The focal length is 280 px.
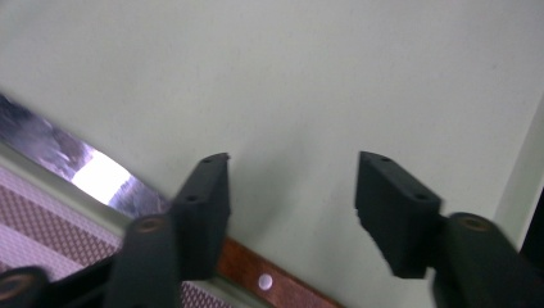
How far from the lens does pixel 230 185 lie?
5.20 inches

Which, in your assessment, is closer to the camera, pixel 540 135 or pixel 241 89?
pixel 241 89

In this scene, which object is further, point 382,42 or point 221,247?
point 382,42

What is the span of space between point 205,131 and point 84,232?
0.066 m

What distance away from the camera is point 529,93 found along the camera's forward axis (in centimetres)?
18.1

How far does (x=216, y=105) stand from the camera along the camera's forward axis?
13.6 cm

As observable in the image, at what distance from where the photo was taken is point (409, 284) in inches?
5.62

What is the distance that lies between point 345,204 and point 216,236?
0.283 feet

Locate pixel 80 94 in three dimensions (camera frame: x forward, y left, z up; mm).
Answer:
(123, 85, 27)

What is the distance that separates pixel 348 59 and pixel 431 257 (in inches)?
4.54

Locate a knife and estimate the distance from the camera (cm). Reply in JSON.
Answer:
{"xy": [270, 281], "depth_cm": 13.0}

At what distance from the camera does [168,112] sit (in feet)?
0.427

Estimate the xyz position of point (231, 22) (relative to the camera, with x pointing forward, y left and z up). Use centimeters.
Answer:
(14.3, 2.1, 6.8)

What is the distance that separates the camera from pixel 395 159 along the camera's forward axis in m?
0.153

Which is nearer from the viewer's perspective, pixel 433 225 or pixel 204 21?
pixel 433 225

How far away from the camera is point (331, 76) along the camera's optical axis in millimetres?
151

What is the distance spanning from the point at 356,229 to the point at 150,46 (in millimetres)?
136

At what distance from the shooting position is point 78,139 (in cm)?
12.0
